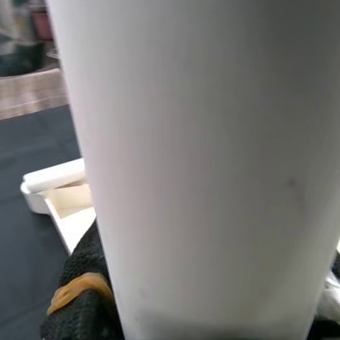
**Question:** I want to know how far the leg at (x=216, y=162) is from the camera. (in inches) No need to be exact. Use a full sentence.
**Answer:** From where the picture was taken, the leg at (x=216, y=162) is about 2 inches away.

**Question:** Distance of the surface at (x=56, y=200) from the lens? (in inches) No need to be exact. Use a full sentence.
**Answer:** Looking through the camera, the surface at (x=56, y=200) is about 13 inches away.

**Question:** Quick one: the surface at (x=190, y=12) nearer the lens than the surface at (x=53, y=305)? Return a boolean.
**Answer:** true

